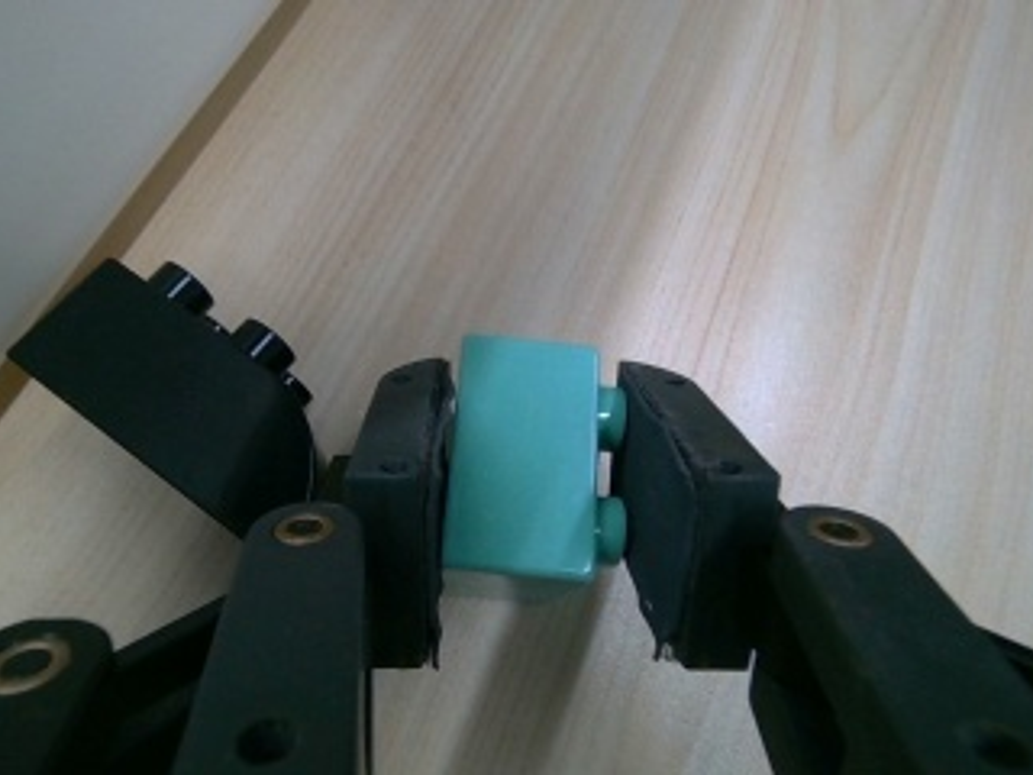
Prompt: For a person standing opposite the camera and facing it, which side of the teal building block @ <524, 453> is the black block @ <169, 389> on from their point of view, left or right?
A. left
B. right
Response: B.

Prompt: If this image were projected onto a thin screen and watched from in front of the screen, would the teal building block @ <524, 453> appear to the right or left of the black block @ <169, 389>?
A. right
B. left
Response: A.

